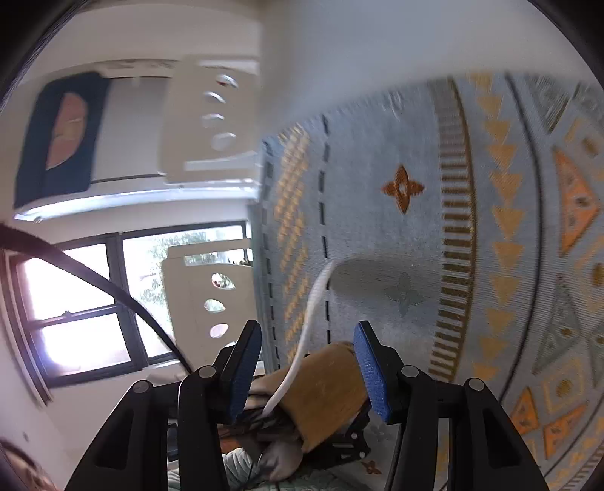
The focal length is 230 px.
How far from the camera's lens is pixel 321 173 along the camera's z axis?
0.27m

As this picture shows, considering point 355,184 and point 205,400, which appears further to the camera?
point 355,184

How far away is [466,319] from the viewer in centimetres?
15.9

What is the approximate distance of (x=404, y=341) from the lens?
0.21 meters

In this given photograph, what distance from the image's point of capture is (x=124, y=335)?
1264 millimetres

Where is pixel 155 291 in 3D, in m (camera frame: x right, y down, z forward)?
(-1.081, 0.187, 1.449)

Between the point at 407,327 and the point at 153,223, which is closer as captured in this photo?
the point at 407,327

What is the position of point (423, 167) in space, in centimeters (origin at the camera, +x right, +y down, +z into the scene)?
(10.5, -8.7, 17.2)

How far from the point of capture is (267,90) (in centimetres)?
33.8

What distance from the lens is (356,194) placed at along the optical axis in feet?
0.76

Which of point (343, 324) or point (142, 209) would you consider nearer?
point (343, 324)

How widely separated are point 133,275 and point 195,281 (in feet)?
4.09

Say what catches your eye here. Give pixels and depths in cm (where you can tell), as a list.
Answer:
- dark-framed window [75, 302]
- blue-grey rug [377, 234]: 21.9 cm
- black cable [113, 291]

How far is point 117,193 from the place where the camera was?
0.64 metres

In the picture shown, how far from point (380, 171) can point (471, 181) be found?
0.300 ft

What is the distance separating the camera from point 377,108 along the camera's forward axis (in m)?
0.20

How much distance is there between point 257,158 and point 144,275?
146.4 cm

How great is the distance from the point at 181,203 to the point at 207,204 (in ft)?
0.67
